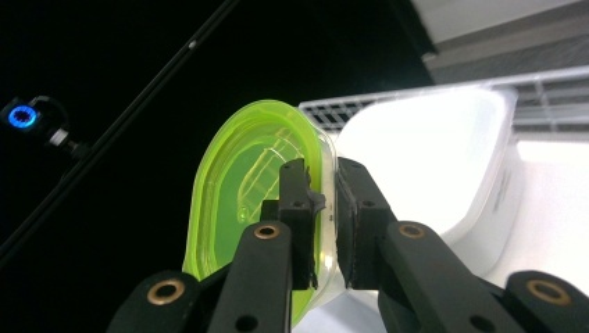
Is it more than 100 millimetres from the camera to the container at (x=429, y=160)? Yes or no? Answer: yes
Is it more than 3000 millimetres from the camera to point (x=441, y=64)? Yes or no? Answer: no
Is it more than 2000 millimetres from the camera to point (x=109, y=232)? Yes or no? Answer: no
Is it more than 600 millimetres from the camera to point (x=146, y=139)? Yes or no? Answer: yes
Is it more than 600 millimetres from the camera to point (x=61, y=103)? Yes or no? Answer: yes
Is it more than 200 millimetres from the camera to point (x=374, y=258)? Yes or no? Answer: no
